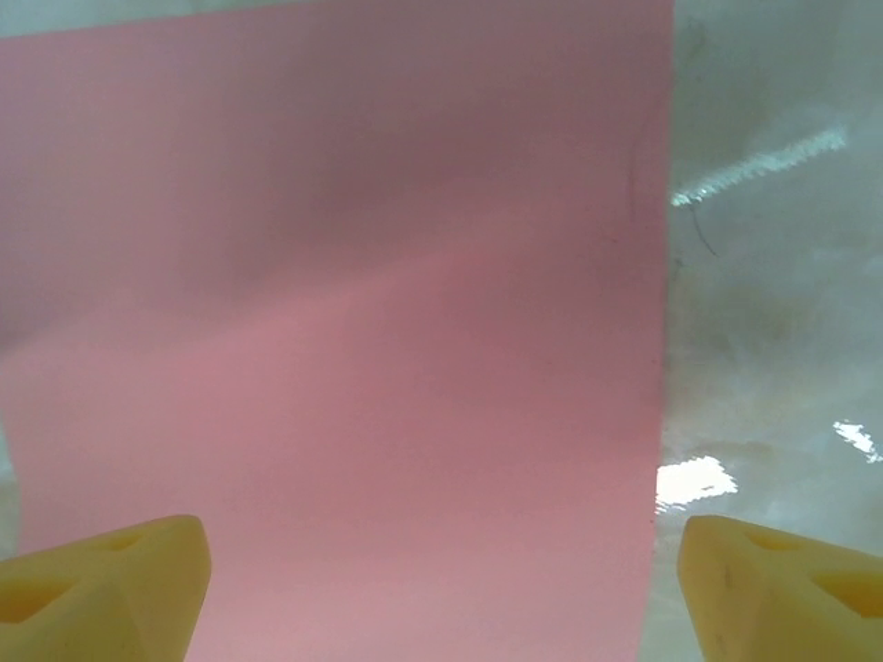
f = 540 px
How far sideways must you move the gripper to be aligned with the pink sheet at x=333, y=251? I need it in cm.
2.7 cm left or so.
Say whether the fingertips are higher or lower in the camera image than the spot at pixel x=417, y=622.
The fingertips are higher in the camera image.
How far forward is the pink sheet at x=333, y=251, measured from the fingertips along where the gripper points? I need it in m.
It's 0.058 m.
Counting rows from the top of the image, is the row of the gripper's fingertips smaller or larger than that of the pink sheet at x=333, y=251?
The row number is larger for the gripper's fingertips.
